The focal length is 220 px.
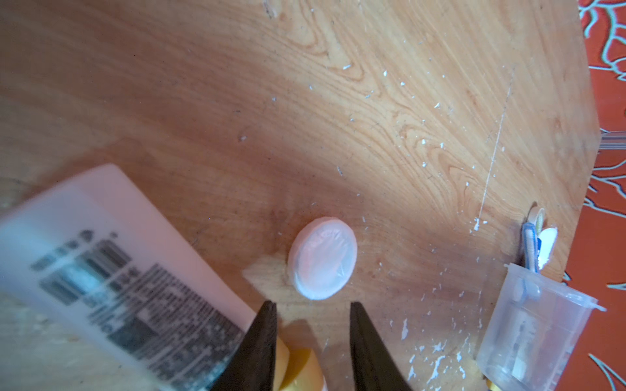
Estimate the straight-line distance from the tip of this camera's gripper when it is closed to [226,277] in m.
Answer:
0.05

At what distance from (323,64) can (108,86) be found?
95 mm

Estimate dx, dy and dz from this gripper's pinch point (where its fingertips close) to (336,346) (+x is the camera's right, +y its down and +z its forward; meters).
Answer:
(0.014, 0.055, 0.061)

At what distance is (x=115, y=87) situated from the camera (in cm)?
7.9

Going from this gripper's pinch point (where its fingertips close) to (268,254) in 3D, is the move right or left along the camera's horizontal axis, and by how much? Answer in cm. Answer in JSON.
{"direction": "left", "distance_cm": 2.6}

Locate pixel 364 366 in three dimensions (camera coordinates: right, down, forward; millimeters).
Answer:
(15, 52, 69)

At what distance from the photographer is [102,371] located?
0.09m

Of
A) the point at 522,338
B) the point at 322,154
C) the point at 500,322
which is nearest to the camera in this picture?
the point at 322,154

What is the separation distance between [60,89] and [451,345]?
14.31 inches

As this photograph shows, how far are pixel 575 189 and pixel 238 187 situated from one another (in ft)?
2.40

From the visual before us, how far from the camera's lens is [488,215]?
26.3cm

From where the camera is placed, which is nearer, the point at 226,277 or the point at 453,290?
the point at 226,277

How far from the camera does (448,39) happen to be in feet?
0.58

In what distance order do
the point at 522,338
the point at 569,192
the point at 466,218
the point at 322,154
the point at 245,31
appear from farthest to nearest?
the point at 569,192 → the point at 522,338 → the point at 466,218 → the point at 322,154 → the point at 245,31

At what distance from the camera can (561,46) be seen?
1.059 ft

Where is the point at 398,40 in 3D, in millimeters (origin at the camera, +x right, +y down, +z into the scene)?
(57, -95, 150)

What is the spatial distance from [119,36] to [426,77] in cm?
18.4

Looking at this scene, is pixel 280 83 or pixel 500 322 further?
pixel 500 322

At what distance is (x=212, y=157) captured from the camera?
0.10 m

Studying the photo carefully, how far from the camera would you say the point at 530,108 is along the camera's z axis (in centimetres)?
29.0

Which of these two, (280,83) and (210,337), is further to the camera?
(280,83)

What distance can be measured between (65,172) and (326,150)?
0.359 ft

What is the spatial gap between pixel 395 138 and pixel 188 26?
134 mm

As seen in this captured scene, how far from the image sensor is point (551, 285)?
254 mm

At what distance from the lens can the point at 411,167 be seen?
6.88 inches

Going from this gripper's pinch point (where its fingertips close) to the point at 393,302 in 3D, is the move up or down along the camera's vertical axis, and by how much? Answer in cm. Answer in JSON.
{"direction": "down", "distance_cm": 3.9}

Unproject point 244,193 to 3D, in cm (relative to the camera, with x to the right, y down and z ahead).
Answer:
(-3.6, 0.2, 10.8)
